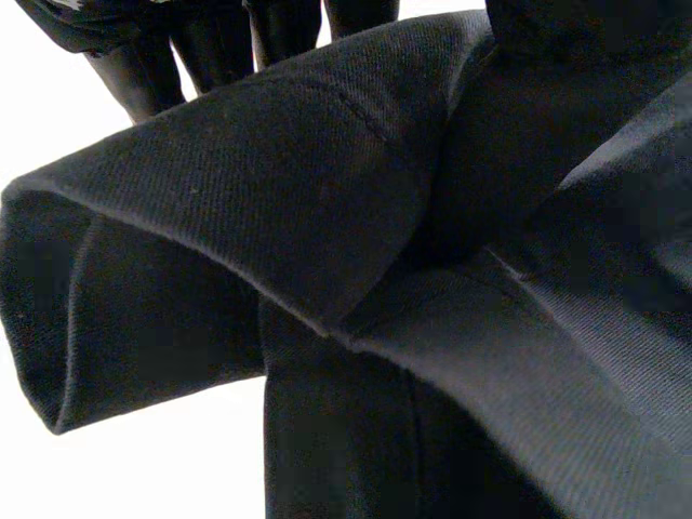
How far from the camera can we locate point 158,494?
1.997ft

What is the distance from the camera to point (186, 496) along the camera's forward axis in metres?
0.627

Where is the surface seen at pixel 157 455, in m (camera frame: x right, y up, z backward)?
(-0.274, -0.279, -0.609)

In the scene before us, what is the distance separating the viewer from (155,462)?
608mm

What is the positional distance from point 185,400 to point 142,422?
0.206 ft

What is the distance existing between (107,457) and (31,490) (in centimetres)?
8.6

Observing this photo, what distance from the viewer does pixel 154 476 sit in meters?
0.607

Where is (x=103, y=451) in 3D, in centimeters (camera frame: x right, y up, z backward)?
(-33.5, -25.9, -57.8)

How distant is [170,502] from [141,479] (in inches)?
2.25

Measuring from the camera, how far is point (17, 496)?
53.3 cm

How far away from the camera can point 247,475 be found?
671 mm

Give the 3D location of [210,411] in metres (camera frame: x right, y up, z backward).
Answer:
(-0.209, -0.227, -0.645)

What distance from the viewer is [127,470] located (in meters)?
0.591

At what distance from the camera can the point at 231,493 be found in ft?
2.161

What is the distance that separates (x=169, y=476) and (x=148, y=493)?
33 millimetres

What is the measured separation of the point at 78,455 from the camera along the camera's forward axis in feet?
1.847
